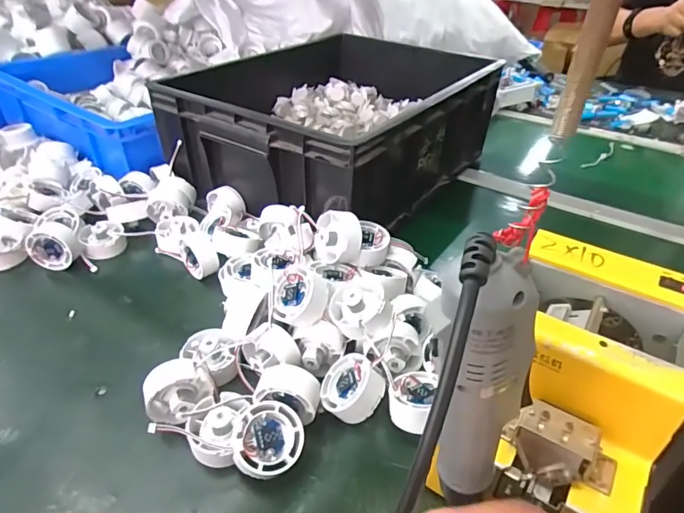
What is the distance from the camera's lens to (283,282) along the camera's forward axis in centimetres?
43.5

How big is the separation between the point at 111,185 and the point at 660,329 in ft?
2.18

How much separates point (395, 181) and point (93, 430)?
1.413 ft

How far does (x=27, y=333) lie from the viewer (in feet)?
1.61

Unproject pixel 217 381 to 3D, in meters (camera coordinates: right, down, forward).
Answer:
(-0.114, 0.114, 0.421)

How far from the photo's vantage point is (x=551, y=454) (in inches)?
11.42

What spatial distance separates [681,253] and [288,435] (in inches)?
37.07

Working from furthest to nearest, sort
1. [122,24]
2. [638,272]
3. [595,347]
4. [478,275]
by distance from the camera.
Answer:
[122,24]
[638,272]
[595,347]
[478,275]

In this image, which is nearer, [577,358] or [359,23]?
[577,358]

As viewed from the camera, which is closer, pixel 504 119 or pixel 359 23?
pixel 359 23

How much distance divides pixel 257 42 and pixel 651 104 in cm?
92.6

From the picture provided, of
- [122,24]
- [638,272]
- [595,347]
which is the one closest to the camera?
[595,347]

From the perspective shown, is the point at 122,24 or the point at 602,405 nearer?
the point at 602,405

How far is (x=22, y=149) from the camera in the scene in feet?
2.44

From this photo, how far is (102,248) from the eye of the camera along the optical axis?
0.59 metres

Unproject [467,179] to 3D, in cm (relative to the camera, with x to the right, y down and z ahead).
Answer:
(21.8, -13.3, 79.9)

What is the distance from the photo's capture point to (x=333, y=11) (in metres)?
0.91

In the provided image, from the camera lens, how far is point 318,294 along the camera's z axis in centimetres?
41.6

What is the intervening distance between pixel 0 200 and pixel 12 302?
0.23 metres

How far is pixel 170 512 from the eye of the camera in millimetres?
345

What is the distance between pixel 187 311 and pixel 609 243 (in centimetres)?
91.5

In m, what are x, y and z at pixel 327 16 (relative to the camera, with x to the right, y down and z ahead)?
(-0.029, -0.474, 0.905)

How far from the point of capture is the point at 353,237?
1.519 feet
